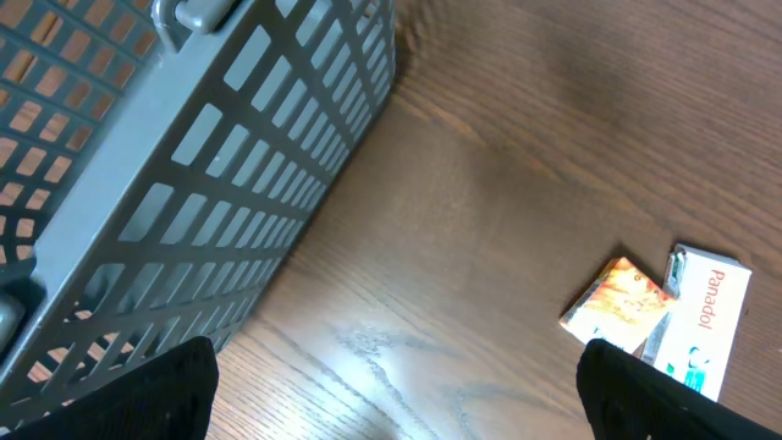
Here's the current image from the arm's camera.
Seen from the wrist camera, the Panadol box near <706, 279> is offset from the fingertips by 26 cm right.
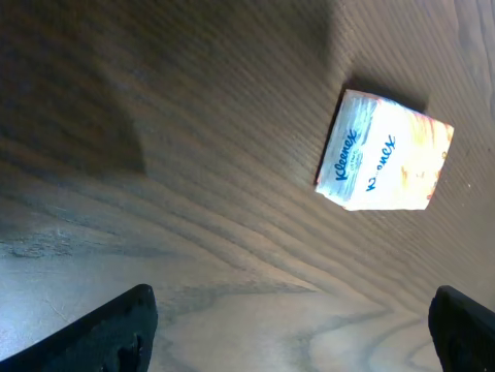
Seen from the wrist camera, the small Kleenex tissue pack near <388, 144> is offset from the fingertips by 5 cm right.
